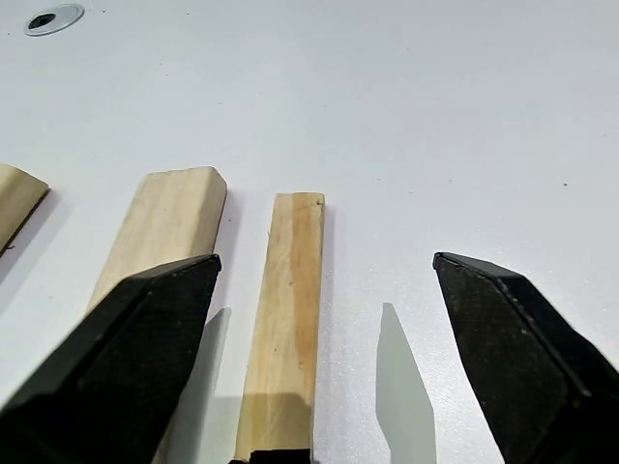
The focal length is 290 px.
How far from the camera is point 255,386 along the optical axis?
0.099 metres

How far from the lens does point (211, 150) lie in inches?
6.97

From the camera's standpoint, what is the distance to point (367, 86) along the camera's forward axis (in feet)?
0.638

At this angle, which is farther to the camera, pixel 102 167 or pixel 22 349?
pixel 102 167

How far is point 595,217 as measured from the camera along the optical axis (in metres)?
0.138

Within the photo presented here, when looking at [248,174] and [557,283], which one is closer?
[557,283]

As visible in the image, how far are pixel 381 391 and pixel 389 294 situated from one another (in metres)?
0.038

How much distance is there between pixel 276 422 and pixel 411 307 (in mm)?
67

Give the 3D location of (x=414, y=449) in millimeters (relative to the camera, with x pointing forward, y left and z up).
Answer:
(100, -31, -69)

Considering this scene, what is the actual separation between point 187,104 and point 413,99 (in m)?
0.150

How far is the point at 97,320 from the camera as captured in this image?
5.8cm

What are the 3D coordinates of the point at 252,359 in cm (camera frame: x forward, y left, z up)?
(10.3, 2.4, -4.0)

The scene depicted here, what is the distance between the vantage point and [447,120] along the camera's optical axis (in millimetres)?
175

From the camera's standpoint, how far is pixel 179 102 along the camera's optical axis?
0.660 ft

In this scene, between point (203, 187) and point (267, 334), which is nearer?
point (267, 334)

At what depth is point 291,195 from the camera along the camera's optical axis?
140 millimetres

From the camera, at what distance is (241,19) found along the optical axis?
24.7cm

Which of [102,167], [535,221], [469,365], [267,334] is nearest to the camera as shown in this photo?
[469,365]

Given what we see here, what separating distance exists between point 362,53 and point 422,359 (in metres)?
0.206

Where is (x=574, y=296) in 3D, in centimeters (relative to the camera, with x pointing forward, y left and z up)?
(12.2, -10.4, -2.1)

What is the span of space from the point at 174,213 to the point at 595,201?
20.0 centimetres

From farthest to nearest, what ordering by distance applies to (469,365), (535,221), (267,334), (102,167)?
(102,167)
(535,221)
(267,334)
(469,365)

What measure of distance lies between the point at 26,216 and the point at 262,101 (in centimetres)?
15.0
